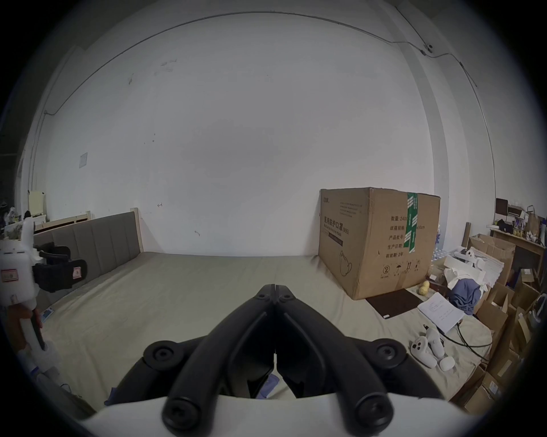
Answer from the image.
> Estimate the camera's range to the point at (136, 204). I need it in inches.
Around 42.3 in.
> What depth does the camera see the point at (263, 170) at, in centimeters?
Around 110.6 cm.
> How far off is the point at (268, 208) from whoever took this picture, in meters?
Around 1.150 m.
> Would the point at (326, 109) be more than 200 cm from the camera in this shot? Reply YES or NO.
NO.
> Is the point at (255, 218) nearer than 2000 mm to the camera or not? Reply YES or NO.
YES.
